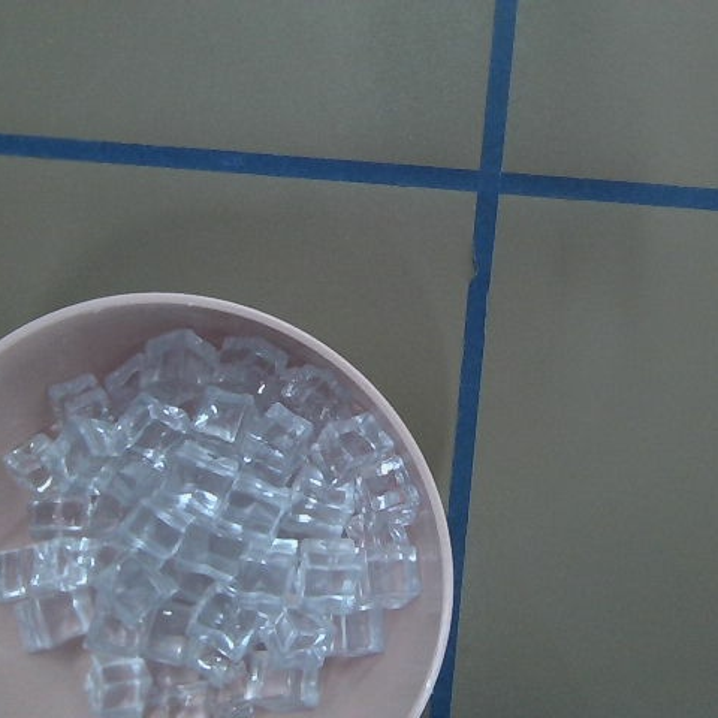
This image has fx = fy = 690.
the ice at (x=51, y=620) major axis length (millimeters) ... 31
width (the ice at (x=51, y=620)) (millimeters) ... 22
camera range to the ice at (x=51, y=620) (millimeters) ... 288
